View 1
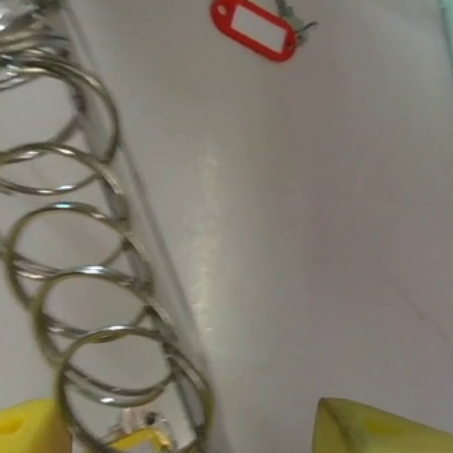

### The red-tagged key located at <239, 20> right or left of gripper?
Right

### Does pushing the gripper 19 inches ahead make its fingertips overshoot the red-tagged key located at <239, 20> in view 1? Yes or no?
Yes

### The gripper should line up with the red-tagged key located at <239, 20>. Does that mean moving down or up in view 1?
Up

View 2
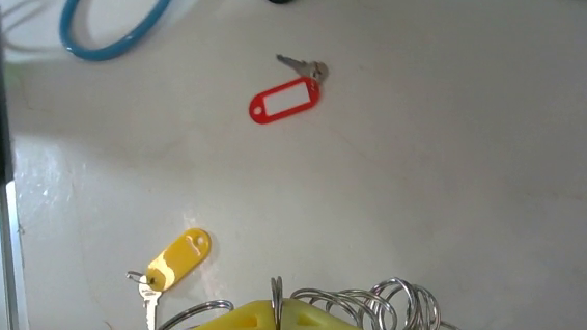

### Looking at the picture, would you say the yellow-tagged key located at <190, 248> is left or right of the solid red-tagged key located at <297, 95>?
Left

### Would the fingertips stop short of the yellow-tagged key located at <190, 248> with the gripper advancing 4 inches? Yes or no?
Yes

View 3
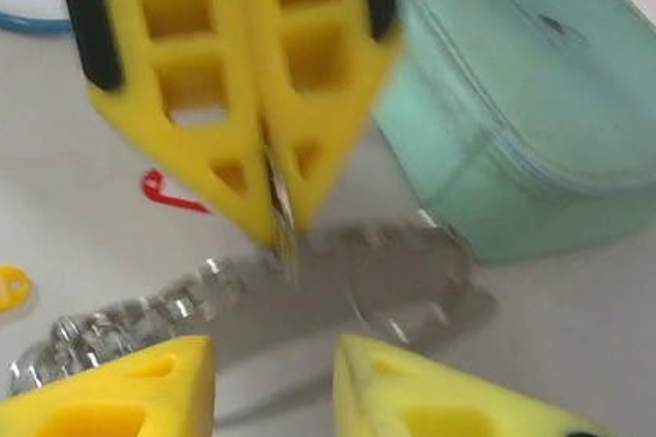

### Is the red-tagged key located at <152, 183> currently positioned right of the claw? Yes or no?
No

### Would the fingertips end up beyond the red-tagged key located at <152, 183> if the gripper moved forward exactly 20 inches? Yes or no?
Yes

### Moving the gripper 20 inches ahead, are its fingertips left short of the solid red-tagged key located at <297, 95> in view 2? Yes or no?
No

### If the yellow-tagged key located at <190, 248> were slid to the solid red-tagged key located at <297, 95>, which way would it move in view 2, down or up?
Up

